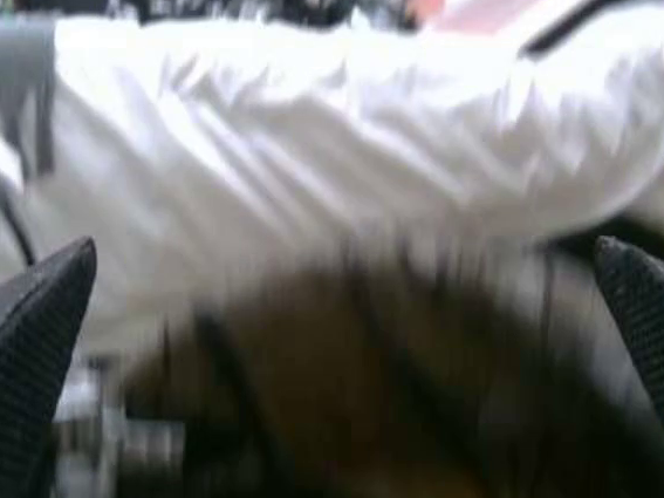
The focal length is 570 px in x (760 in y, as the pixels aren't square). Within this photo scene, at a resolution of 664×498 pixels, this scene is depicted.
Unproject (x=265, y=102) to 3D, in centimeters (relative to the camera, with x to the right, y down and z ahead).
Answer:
(-8.7, -14.1, 72.8)

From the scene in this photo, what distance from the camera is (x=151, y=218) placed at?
0.671m

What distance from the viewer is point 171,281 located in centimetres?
70.9

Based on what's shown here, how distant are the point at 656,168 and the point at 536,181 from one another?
0.796ft

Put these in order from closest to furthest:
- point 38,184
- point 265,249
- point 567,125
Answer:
point 38,184 → point 265,249 → point 567,125

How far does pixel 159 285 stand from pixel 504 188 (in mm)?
543

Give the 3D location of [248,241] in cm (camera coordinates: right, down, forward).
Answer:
(-11.0, -0.7, 74.3)

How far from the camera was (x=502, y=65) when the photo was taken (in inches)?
38.00

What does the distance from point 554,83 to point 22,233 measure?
0.831 metres

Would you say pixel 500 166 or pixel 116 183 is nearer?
pixel 116 183

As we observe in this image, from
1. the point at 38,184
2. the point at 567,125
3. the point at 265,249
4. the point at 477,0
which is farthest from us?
the point at 477,0

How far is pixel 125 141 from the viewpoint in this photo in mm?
643

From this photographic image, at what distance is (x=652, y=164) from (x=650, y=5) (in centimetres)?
25.2

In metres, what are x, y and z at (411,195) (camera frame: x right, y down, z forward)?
(0.114, -0.059, 0.846)

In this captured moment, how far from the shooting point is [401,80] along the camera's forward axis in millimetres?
840

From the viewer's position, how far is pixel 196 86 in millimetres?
691

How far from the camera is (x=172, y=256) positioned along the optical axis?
697 millimetres

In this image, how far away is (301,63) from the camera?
0.760 metres

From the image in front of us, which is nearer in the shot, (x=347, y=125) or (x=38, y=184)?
(x=38, y=184)

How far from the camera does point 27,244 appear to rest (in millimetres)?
616

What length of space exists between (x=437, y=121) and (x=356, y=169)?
0.487ft

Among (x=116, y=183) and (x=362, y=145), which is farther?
(x=362, y=145)
